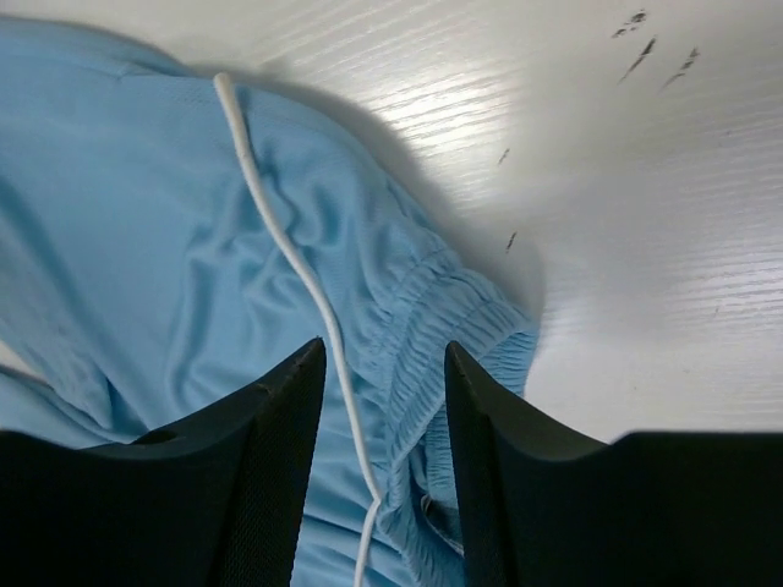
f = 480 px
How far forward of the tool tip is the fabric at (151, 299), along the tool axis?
0.101 m
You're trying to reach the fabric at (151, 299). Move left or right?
Left
